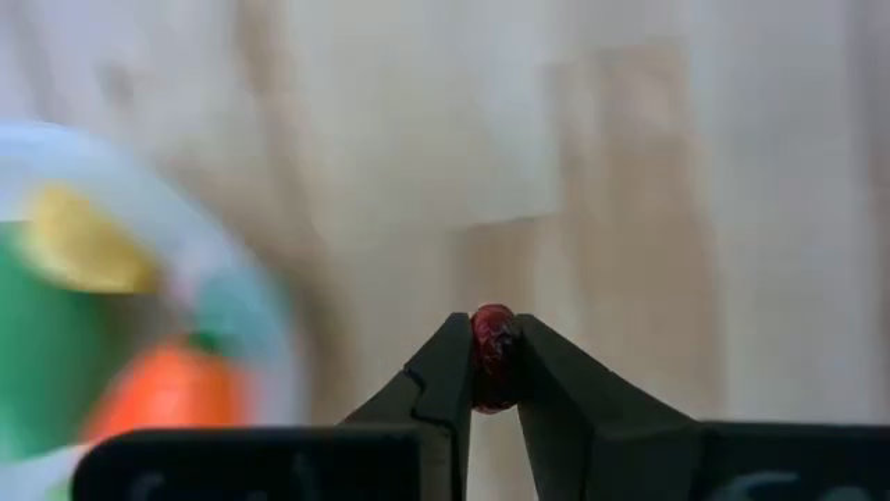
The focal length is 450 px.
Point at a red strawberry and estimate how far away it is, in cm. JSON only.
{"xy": [495, 329], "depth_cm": 9.9}
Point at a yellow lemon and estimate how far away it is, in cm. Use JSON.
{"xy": [81, 249], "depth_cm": 16.2}
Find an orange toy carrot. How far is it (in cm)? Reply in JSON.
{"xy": [181, 390], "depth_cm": 16.1}
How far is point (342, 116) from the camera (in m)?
0.18
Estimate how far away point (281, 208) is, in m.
0.19
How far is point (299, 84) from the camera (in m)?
0.18
